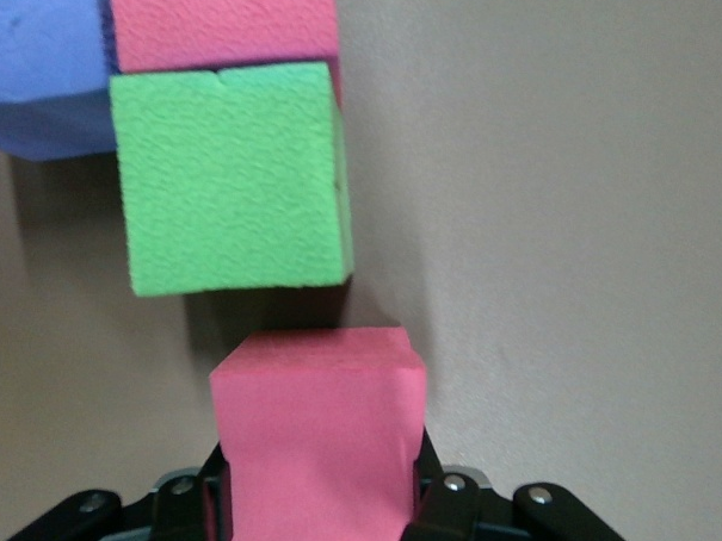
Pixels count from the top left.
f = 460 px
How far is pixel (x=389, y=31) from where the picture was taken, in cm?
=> About 18.3 cm
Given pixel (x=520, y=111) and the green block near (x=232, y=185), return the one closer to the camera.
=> The green block near (x=232, y=185)
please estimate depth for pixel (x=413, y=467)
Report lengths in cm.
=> About 12.6 cm
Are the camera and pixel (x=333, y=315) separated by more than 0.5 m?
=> No
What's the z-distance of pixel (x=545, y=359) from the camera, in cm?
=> About 18.9 cm
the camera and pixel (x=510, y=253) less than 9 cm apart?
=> No
